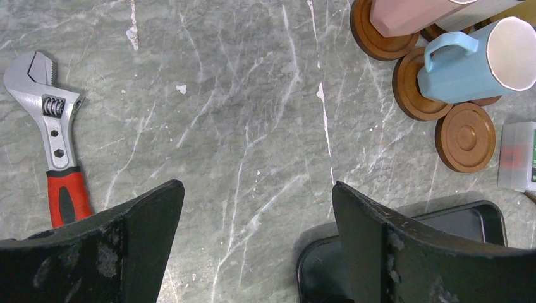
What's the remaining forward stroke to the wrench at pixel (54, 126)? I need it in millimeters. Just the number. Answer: 114
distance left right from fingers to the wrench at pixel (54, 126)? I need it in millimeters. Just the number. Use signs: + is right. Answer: -215
